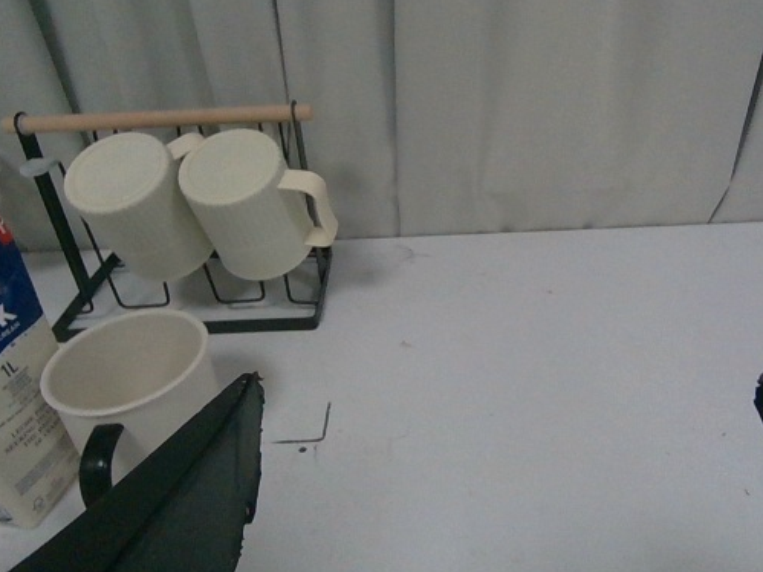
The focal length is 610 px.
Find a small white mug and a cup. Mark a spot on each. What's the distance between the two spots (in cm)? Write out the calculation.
Small white mug: at (121, 182), depth ≈ 42.1 cm
Cup: at (243, 195), depth ≈ 41.6 cm
Gap across the image ≈ 8.8 cm
Depth gap = 42.1 - 41.6 = 0.5 cm
Total distance = sqrt(gap across the image^2 + depth gap^2) = sqrt(8.8^2 + 0.5^2) = 8.8 cm
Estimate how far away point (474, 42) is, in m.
0.509
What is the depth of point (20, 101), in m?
0.522
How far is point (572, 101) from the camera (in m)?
0.553
